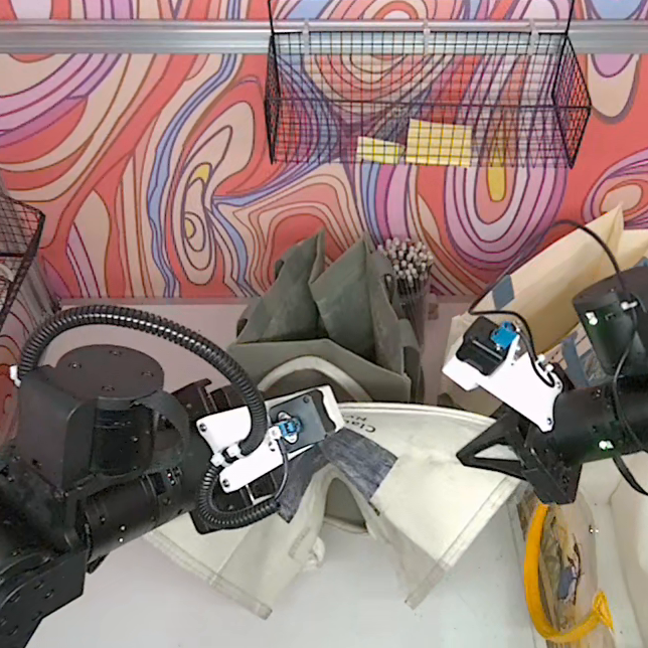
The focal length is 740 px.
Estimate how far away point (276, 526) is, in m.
0.779
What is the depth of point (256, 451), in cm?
45.1
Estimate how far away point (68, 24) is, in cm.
91.7
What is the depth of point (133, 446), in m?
0.406
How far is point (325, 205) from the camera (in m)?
1.139
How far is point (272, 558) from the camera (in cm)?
79.3
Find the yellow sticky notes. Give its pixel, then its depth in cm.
(432, 142), 93.7 cm
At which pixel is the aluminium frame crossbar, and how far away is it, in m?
(280, 40), 0.896 m
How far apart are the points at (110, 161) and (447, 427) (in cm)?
71.8
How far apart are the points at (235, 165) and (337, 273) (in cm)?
30.9
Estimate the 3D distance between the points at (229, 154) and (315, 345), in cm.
42.9
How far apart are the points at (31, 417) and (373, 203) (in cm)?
82.5
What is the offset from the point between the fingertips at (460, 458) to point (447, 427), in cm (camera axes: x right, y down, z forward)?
-1.3, -2.8, -1.5
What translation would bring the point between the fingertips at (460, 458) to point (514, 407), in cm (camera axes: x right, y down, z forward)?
2.9, -4.9, -8.9
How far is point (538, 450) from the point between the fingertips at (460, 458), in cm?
10.8
